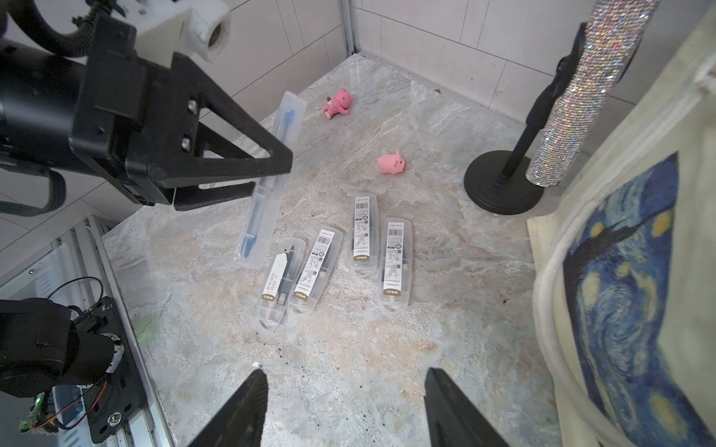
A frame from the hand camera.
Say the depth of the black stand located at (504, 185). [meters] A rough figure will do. About 0.39 m.
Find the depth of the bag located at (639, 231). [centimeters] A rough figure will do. About 18 cm.
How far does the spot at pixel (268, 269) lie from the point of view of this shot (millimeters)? About 418 mm.
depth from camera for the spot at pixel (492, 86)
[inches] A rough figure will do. About 19 in.
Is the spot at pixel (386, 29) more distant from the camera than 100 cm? Nope.
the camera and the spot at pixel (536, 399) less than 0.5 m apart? Yep.
